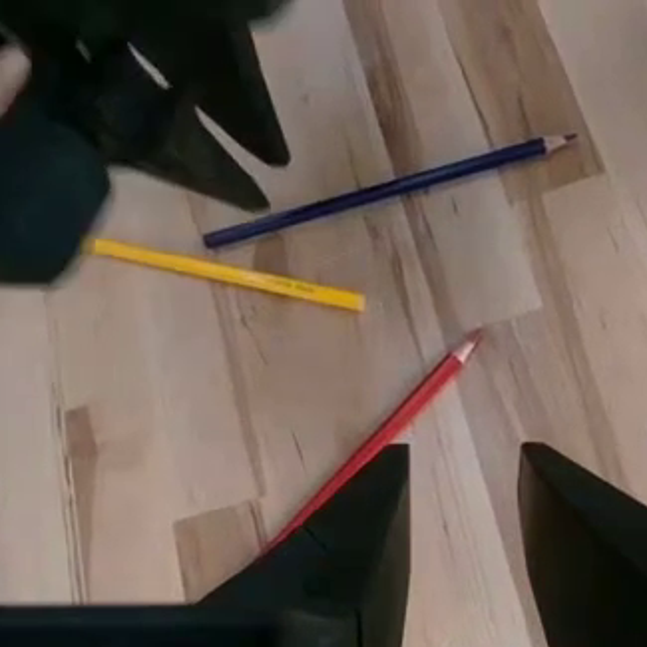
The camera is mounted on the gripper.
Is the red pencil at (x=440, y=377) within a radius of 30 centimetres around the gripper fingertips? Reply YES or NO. YES
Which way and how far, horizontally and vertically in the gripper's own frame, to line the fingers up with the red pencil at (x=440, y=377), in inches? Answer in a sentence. To line the gripper up with the red pencil at (x=440, y=377) in its own frame, it should move 0.1 inches right and 1.7 inches down.
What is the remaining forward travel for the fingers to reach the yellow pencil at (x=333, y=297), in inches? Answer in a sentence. The along-axis distance from the fingertips to the yellow pencil at (x=333, y=297) works out to 6.9 inches.
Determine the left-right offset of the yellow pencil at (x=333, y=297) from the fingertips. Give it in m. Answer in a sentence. In the left-right direction, the yellow pencil at (x=333, y=297) is displaced from the claw by 0.044 metres left.
